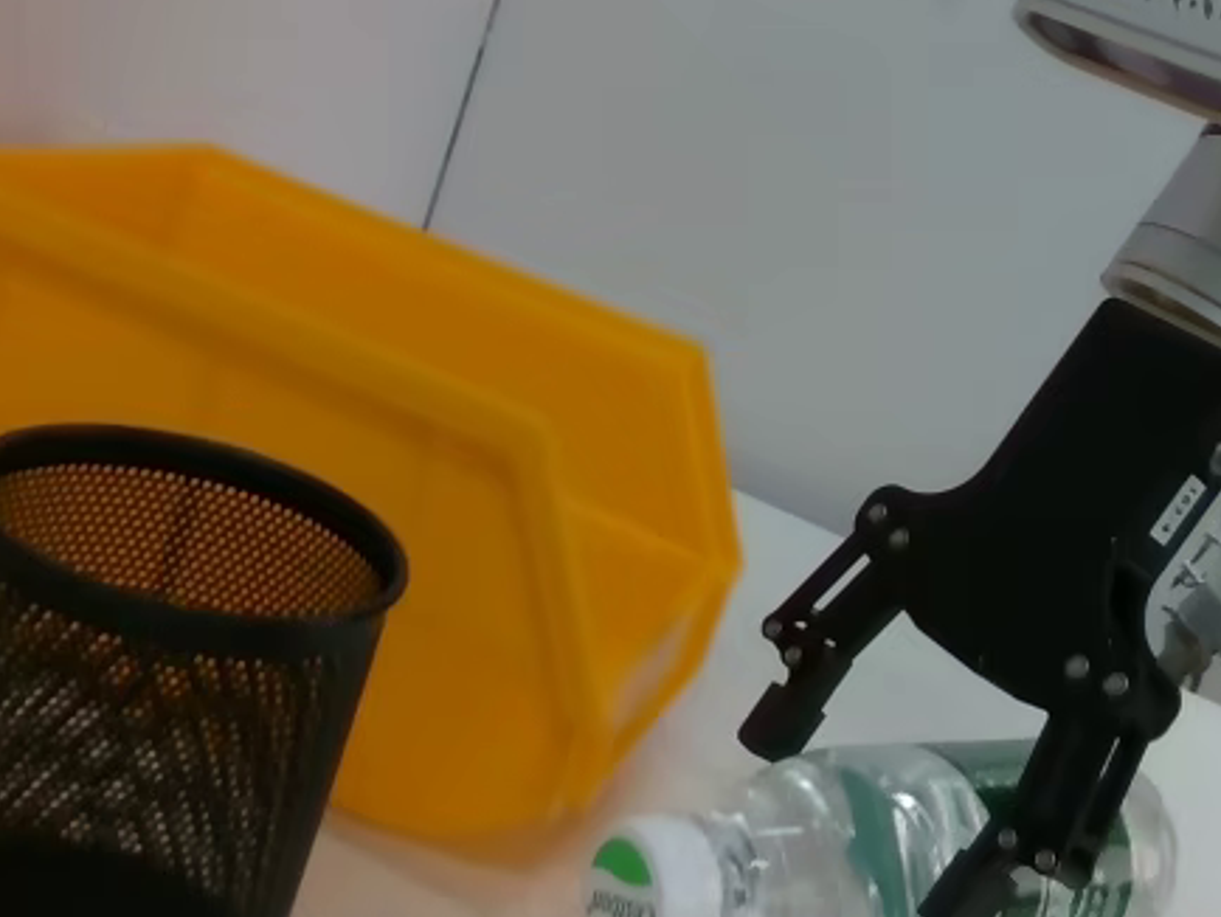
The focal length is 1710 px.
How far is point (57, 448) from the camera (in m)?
0.340
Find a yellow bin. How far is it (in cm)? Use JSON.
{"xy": [524, 426], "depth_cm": 38.9}
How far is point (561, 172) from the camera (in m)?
0.849
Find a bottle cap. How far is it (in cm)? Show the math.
Position in the image: (654, 873)
Endpoints: (586, 894), (721, 894)
Apparent span = 721 - 586 = 135 px
Physical span ≈ 3.0 cm
Depth = focal length · physical span / apparent span = 1710 · 3.0 / 135 = 38.0 cm
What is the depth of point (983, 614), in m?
0.395
